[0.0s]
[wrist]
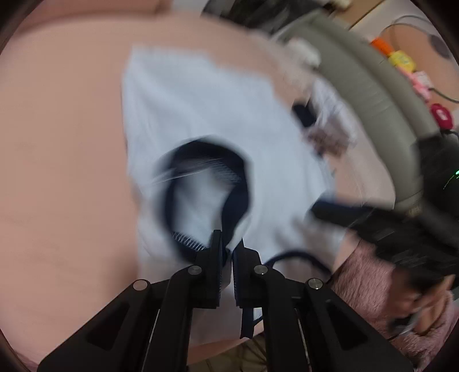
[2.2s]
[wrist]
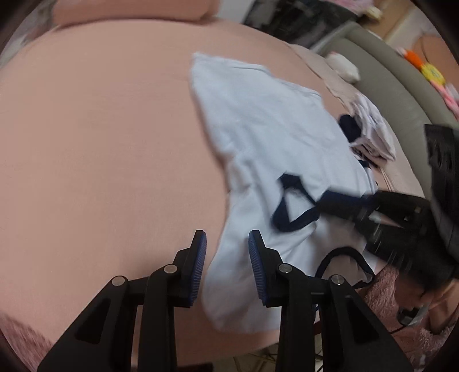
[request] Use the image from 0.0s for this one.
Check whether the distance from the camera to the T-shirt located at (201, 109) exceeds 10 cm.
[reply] Yes
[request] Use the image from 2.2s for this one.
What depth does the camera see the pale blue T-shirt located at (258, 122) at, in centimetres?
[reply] 23.2 cm
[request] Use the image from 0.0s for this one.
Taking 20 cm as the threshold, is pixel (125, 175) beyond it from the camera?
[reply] No
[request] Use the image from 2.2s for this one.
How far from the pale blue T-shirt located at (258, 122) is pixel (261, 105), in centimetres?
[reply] 5.4 cm
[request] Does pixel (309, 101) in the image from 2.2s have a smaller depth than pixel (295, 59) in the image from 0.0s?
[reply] Yes
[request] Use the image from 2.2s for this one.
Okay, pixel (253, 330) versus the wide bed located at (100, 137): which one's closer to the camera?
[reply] Pixel (253, 330)
